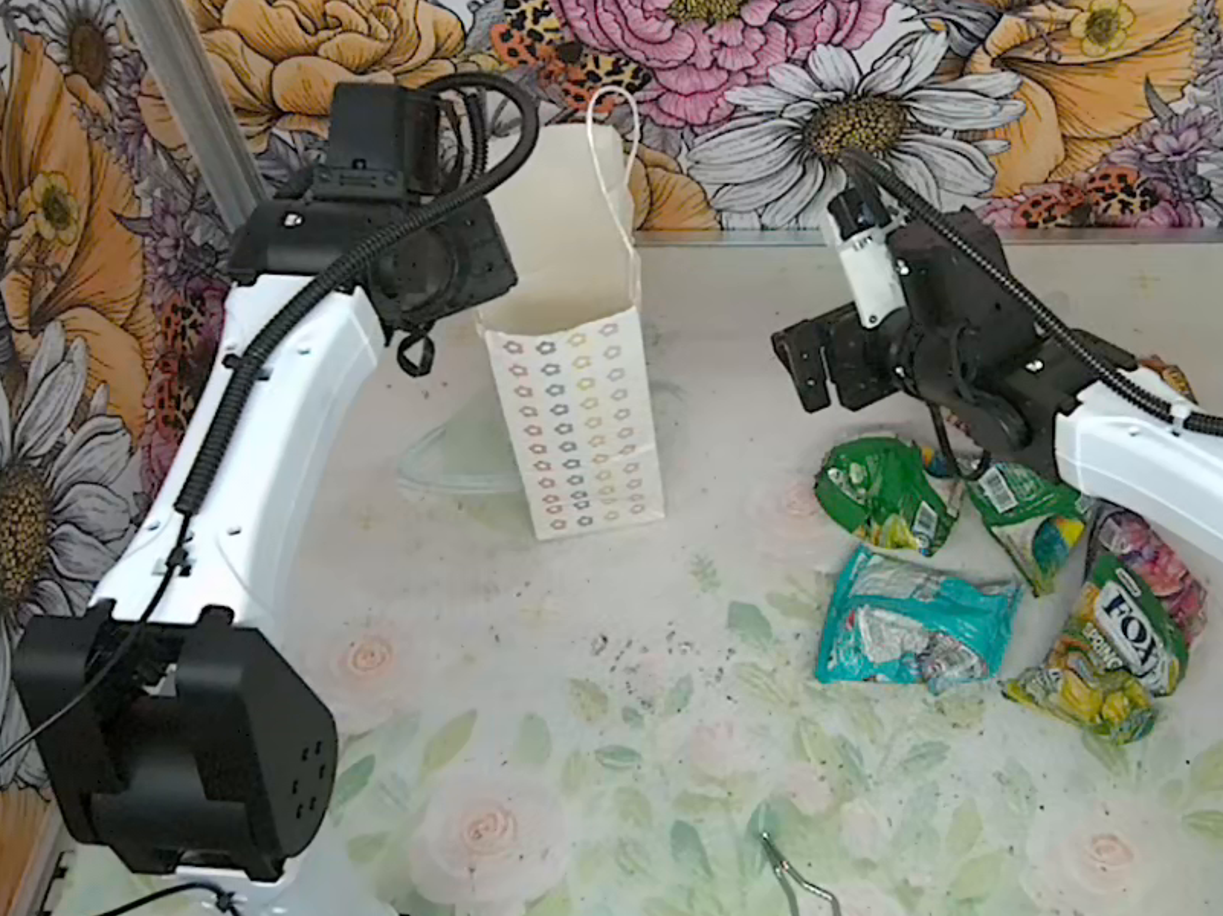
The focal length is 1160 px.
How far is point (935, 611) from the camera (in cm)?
90.6
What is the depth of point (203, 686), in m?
0.440
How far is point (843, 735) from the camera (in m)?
0.897
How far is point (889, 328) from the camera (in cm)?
78.7
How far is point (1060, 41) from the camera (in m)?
1.094
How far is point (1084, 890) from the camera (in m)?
0.827
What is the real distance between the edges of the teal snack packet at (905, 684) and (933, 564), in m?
0.097
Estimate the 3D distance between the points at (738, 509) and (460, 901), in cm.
37.7
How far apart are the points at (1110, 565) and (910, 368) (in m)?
0.254
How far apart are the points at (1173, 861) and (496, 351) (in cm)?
60.7
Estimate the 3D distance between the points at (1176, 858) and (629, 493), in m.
0.497
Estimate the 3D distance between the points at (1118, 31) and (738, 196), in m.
0.413
